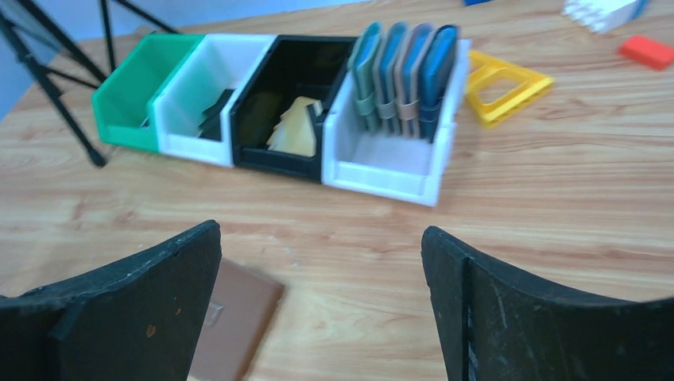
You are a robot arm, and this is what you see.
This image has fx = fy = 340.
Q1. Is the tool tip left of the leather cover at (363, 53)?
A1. yes

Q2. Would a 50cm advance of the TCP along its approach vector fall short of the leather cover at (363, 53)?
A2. no

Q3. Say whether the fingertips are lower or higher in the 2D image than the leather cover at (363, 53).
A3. lower

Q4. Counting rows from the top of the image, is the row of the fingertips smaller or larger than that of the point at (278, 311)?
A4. smaller

